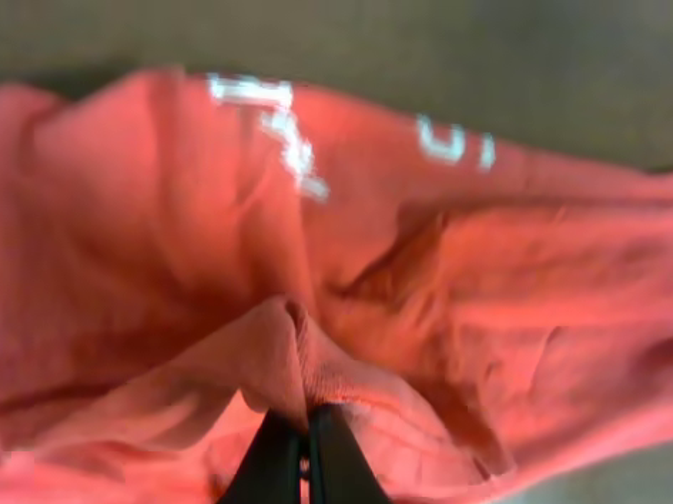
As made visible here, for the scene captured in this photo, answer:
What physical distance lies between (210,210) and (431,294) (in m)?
0.113

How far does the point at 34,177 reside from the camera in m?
0.174

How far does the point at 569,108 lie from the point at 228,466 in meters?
0.303

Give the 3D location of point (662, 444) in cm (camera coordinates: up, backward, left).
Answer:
(-12.1, -29.9, -20.4)

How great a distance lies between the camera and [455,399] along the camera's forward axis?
0.230m

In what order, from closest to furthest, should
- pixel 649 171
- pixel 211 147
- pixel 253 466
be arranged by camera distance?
pixel 253 466
pixel 211 147
pixel 649 171

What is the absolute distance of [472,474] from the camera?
214 millimetres

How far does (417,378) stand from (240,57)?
0.184 meters

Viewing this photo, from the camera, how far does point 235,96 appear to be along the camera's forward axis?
8.16 inches

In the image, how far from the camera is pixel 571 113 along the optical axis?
1.046 ft

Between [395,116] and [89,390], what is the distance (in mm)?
194

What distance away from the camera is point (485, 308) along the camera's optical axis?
24.2cm

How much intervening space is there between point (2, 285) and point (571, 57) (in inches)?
14.24

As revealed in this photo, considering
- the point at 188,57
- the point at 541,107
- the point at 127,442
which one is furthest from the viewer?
the point at 541,107

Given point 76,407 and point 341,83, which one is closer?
point 76,407

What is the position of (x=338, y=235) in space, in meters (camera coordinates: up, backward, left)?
(0.008, -0.222, -0.001)

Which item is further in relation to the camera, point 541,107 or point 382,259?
point 541,107

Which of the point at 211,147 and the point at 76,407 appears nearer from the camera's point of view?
the point at 76,407

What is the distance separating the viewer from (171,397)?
0.154 meters

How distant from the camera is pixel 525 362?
0.255 meters

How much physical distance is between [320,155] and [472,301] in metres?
0.107

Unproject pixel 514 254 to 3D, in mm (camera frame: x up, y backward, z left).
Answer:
(-1, -252, -94)

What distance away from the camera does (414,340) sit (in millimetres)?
227
